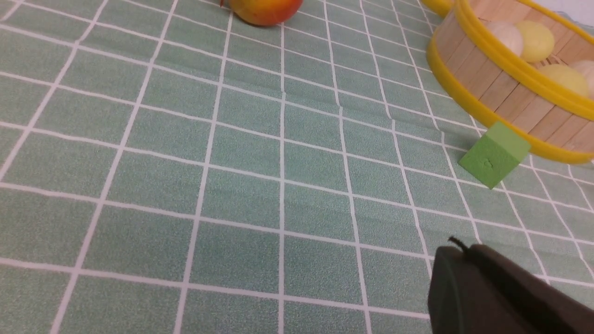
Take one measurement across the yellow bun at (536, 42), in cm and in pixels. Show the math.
Physical size ≈ 4.6 cm
Edge pixels: (532, 21), (540, 61)
Apparent size = √((540 - 532)² + (61 - 21)²) = 41 px
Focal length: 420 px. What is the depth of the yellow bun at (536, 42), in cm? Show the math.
Distance from the camera = focal length · physical size / apparent size = 420 · 4.6 / 41 = 47.1 cm
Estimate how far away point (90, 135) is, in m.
0.239
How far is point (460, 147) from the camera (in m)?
0.358
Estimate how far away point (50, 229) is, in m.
0.195
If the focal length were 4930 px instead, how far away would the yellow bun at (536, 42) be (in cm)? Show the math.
Distance from the camera = focal length · physical size / apparent size = 4930 · 4.6 / 41 = 553.1 cm
